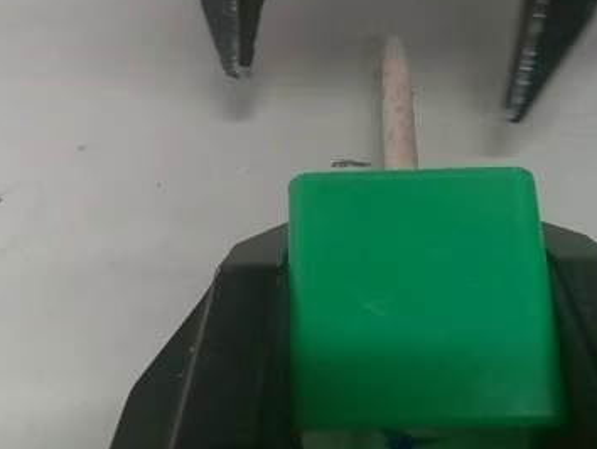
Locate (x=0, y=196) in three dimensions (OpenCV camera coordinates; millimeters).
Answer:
(-51, -5, 117)

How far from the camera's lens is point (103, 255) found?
10.9cm

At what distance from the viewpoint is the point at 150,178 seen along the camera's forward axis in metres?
0.115

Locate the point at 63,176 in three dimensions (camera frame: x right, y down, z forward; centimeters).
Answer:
(-4.1, -0.8, 11.7)

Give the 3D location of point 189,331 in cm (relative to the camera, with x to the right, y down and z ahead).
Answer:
(-1.1, 1.1, 7.1)

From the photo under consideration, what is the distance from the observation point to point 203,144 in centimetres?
11.6

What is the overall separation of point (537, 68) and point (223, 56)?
48 millimetres

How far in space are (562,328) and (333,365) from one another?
0.96 inches

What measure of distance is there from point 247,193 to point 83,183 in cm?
2.9

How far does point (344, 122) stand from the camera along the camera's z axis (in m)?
0.114

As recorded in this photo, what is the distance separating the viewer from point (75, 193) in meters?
0.115

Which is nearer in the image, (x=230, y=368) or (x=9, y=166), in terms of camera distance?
(x=230, y=368)

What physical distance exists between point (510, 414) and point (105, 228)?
0.072 m

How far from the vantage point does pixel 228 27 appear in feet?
0.333

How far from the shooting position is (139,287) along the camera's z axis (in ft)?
0.346

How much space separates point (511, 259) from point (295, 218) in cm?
2.5

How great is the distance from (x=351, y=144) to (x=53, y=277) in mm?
53

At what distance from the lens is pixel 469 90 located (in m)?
0.113

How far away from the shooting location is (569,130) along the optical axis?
4.25 inches

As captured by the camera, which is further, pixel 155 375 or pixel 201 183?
pixel 201 183

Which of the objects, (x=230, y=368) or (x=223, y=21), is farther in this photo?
(x=223, y=21)
